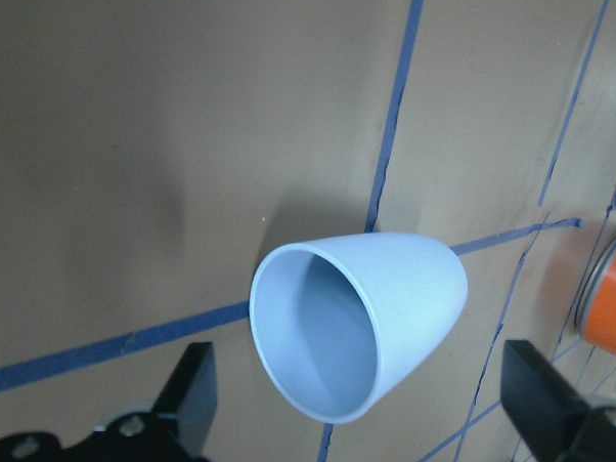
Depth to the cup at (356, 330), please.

27.8 centimetres

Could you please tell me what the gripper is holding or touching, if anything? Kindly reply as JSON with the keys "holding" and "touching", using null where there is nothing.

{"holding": null, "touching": null}

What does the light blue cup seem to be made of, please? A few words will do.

Smooth plastic, it seems

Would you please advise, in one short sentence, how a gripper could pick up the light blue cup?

Gently pinch the wall of the cup near its open rim, taking care not to let it roll.

